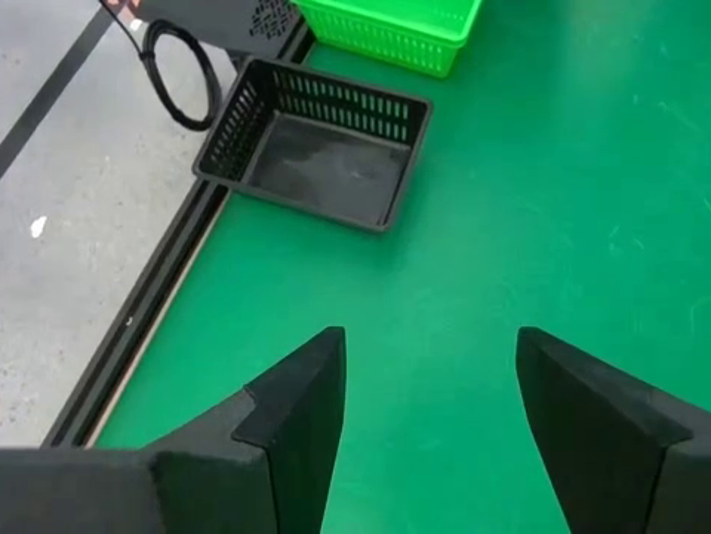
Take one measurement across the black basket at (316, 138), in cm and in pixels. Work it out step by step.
True size ≈ 10.5 cm
Edge pixels: (292, 205), (330, 76)
Apparent size = sqrt((330 - 292)^2 + (205 - 76)^2) = 134 px
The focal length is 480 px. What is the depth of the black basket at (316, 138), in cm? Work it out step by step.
Depth = focal length * true size / apparent size = 480 * 10.5 / 134 = 37.6 cm
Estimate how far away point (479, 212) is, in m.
0.390
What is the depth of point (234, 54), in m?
0.815
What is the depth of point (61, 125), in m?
1.444
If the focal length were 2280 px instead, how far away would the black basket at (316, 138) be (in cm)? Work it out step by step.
Depth = focal length * true size / apparent size = 2280 * 10.5 / 134 = 178.7 cm
